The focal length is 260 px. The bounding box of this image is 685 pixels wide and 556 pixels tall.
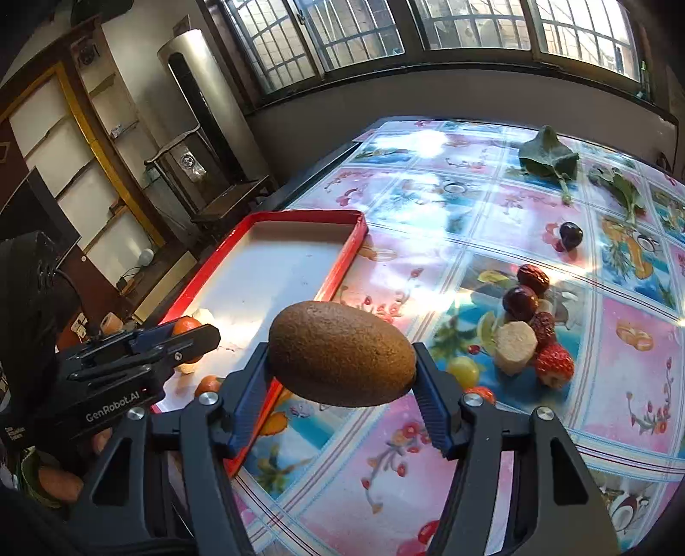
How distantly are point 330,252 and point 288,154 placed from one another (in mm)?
1731

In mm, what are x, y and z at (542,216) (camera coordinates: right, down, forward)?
(230, -74, 226)

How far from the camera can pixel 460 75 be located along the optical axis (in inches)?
30.84

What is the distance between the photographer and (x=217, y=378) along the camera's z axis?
0.190 m

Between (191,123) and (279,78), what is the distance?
2.442 ft

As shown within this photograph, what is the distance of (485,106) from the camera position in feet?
2.702

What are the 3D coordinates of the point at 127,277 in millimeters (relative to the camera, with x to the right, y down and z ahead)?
(-1610, -34, 1523)

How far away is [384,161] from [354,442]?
42.3 centimetres

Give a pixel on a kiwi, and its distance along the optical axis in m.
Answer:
[341,353], 0.093 m

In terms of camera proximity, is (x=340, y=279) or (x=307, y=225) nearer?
(x=340, y=279)

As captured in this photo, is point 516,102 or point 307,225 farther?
point 516,102

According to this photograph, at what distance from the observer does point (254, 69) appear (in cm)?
144.6

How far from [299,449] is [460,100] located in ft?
4.275

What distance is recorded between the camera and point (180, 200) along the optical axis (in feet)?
4.402

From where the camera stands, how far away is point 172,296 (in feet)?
1.171

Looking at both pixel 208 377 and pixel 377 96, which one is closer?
pixel 208 377

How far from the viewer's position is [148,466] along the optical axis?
0.148ft

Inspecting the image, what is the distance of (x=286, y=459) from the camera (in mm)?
157
